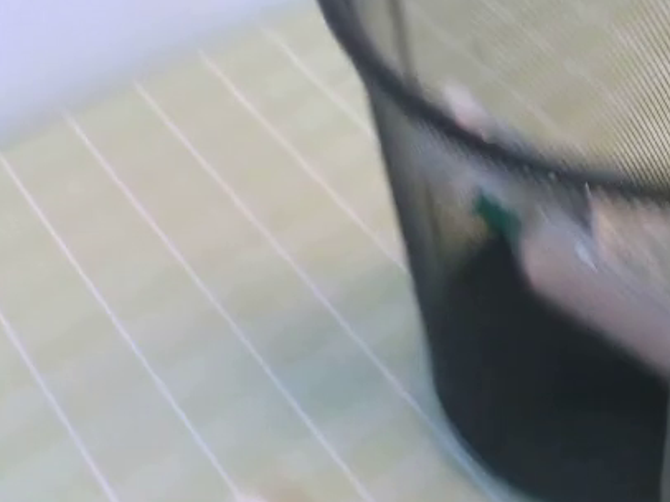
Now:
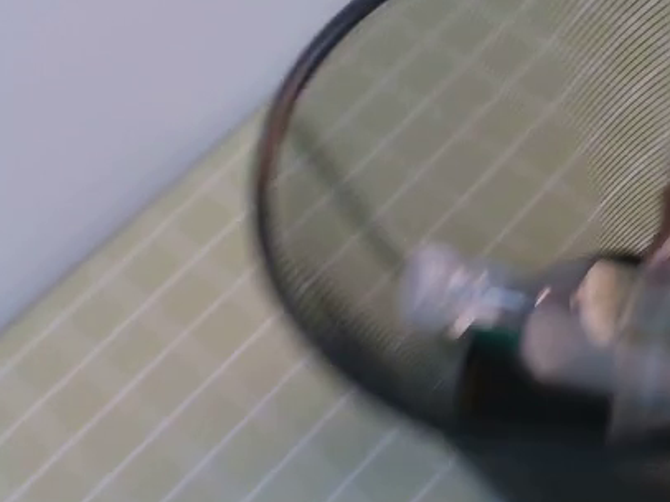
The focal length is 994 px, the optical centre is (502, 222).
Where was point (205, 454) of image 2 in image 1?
[134, 328]
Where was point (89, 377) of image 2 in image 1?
[26, 230]
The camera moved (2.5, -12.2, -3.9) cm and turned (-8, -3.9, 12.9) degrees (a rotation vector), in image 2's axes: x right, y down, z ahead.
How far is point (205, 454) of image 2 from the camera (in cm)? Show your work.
Match in image 1: (134, 328)
Lens distortion: small
With the camera's turn undone = (134, 328) rotated by (8, 3.9, -12.9) degrees = (228, 259)
Parallax in y = 259 − 454 = -195 px
Pixels from centre = 259 − 222 = 37 px
Depth = (focal length × move down − pixels from centre × move ahead) ÷ parallax = (994 × (-12.2) − 37 × (-3.9)) ÷ (-195) = (-12126.8 − (-144.3)) ÷ (-195) = -11982.5 ÷ (-195) = 61.4 cm
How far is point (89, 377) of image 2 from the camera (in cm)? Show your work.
Match in image 1: (26, 230)
Lens distortion: small
With the camera's turn undone = (26, 230) rotated by (8, 3.9, -12.9) degrees = (104, 190)
Parallax in y = 190 − 377 = -187 px
Pixels from centre = 190 − 222 = -32 px
Depth = (focal length × move down − pixels from centre × move ahead) ÷ parallax = (994 × (-12.2) − (-32) × (-3.9)) ÷ (-187) = (-12126.8 − 124.8) ÷ (-187) = -12251.6 ÷ (-187) = 65.5 cm
